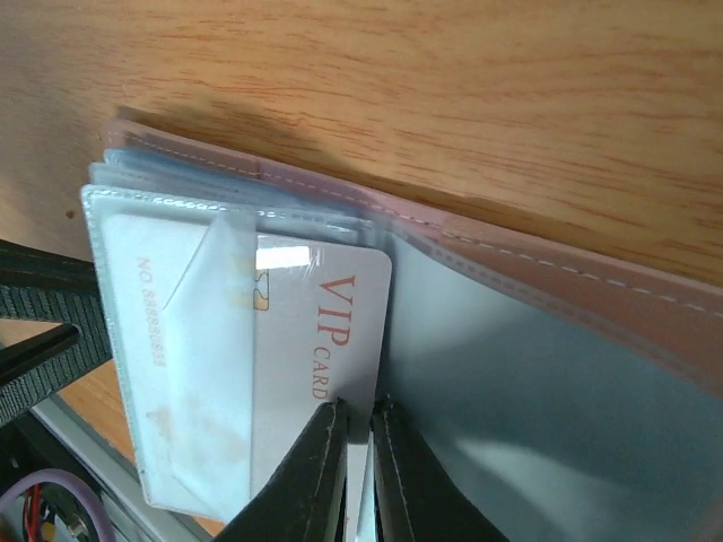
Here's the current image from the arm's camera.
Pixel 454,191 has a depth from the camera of 7.2 centimeters.
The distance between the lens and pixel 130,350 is 10.9 centimeters.
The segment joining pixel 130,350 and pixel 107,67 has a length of 7.5 centimeters.
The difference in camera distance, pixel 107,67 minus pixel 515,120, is 5.4 centimeters.
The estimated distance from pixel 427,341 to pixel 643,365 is 3.4 centimeters.
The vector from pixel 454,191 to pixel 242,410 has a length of 6.8 centimeters.
